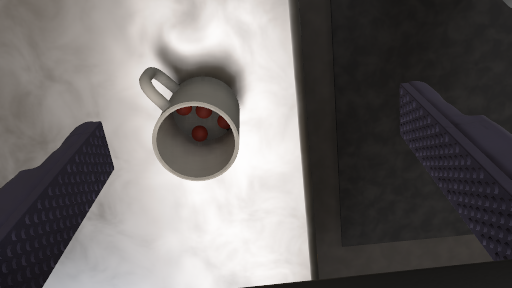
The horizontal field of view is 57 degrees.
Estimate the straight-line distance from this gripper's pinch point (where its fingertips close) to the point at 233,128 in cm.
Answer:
21.8

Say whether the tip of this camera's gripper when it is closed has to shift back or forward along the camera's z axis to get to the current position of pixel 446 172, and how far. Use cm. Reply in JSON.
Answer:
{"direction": "back", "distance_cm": 5.3}

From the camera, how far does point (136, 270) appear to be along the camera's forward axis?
60.4cm

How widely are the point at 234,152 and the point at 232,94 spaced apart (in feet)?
0.263

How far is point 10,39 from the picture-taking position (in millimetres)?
482

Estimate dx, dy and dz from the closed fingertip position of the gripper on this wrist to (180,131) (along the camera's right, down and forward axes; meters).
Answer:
(-0.080, -0.006, 0.305)

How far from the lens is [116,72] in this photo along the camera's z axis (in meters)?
0.497

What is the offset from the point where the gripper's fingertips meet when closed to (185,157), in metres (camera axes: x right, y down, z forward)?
(-0.069, 0.021, 0.268)

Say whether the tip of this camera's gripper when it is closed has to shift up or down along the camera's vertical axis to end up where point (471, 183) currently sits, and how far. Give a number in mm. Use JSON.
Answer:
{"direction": "down", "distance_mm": 18}

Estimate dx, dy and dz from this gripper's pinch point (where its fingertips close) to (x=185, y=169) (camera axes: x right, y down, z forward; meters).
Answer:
(-0.066, 0.032, 0.248)

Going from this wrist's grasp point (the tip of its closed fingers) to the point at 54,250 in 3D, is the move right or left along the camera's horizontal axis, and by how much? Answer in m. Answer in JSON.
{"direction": "left", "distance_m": 0.063}

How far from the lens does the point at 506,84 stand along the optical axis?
137.7 cm

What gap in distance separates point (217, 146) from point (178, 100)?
8.8cm

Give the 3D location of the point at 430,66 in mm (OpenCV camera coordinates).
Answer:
(500, -222, 1353)

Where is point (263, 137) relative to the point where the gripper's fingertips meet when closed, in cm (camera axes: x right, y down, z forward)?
(1.0, 0.0, 32.0)

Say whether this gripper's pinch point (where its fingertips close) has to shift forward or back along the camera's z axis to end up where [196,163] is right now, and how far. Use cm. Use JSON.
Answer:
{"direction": "forward", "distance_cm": 26.4}

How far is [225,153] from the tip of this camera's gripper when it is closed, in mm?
264

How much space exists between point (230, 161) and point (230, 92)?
85 millimetres

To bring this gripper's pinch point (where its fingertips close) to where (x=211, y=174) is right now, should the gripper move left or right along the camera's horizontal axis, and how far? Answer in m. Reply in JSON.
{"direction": "left", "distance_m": 0.040}

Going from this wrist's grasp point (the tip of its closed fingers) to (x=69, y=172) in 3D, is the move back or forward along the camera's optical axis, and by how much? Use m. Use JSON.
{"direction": "back", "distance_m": 0.039}
